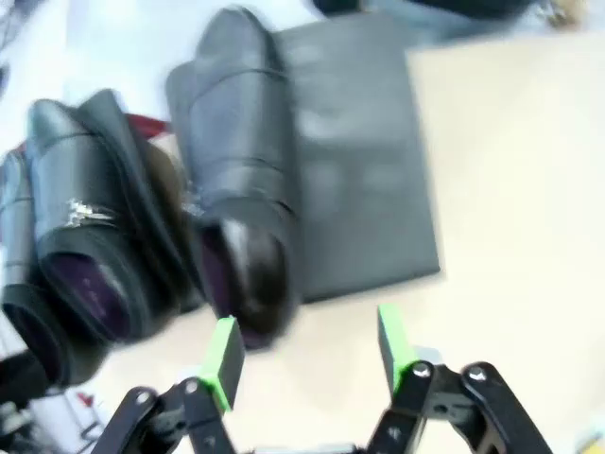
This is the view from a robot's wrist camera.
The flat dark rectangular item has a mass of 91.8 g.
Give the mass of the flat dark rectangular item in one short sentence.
The flat dark rectangular item has a mass of 91.8 g.
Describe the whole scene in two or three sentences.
A gripper with bright green finger pads reaches over a pale surface. Several black shoe-like items with dark purple inside their openings are lined up on the left, next to a flat dark rectangular item. Much of the pale surface on the right is empty.
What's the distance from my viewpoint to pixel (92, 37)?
Approx. 1.223 metres
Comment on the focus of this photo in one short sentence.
The photo is blurry, with soft edges on most of the objects.
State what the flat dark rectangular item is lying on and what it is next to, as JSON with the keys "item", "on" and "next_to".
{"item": "flat dark rectangular item", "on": "pale tabletop", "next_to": "black shoe-like item"}
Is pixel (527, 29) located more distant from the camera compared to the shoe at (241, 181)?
Yep
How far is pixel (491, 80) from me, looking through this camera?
Approx. 0.334 metres
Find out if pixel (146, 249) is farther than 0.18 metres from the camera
Yep
